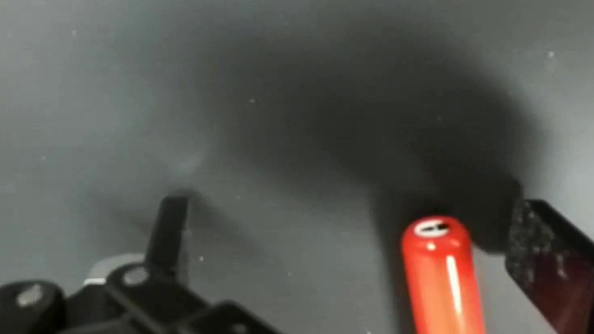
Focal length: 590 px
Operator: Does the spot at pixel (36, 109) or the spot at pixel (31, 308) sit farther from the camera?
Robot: The spot at pixel (36, 109)
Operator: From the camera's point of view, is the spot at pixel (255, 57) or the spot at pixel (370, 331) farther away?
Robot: The spot at pixel (370, 331)
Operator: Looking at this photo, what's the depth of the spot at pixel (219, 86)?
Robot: 15.7 cm
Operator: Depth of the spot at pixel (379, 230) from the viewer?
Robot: 17.3 cm
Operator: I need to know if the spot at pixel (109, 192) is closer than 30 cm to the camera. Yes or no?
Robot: Yes
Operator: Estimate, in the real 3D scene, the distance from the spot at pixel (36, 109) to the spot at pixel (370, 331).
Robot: 11.8 cm
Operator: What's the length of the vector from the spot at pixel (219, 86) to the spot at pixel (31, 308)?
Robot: 7.8 cm
